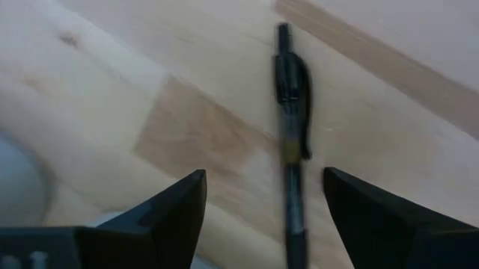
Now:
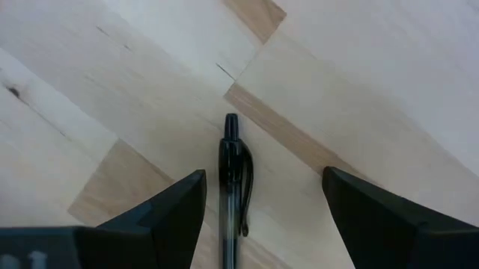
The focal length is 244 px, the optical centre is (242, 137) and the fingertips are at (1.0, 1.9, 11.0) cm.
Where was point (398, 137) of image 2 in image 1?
out of view
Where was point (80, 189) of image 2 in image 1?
[139, 130]
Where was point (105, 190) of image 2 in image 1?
[163, 128]
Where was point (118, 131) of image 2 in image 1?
[168, 66]
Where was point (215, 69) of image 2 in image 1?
out of view
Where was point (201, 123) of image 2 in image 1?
[251, 42]
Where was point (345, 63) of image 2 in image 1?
out of view
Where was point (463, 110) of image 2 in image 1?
out of view
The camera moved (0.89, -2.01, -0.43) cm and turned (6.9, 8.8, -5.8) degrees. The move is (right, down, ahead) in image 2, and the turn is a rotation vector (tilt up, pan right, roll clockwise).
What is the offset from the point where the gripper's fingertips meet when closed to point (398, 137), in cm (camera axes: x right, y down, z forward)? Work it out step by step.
Same point in image 1: out of view, so can't triangulate
Depth by eye ≈ 10.3 cm
Right of the camera = (x - centre x) × depth / focal length = (398 - 242) × 10.3 / 244 = 6.6 cm
Down from the camera = (y - centre y) × depth / focal length = (137 - 137) × 10.3 / 244 = 0.0 cm
Offset = (right, down, depth) - fingertips = (6.6, 0.0, 10.3) - (1.0, 1.9, 11.0) = (5.6, -1.9, -0.7) cm
Between the fingers? no
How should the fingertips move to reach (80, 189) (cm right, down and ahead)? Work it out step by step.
Same point in image 1: (139, 130)
Lens distortion: small
Corrected for the turn = (139, 130) rotated by (-6.9, -8.8, 5.8) degrees = (91, 147)
Parallax in y = 147 - 189 = -42 px
Pixels from centre = 147 - 137 = 10 px
Depth = (focal length × move down - pixels from centre × move ahead) / parallax = (244 × (-2.01) - 10 × (-0.43)) / (-42) = (-490.44 - (-4.3)) / (-42) = -486.14 / (-42) = 11.6 cm
Right of the camera = (x - centre x) × depth / focal length = (80 - 242) × 11.6 / 244 = -7.7 cm
Down from the camera = (y - centre y) × depth / focal length = (189 - 137) × 11.6 / 244 = 2.5 cm
Offset = (right, down, depth) - fingertips = (-7.7, 2.5, 11.6) - (1.0, 1.9, 11.0) = (-8.7, 0.6, 0.6) cm
Between the fingers? no
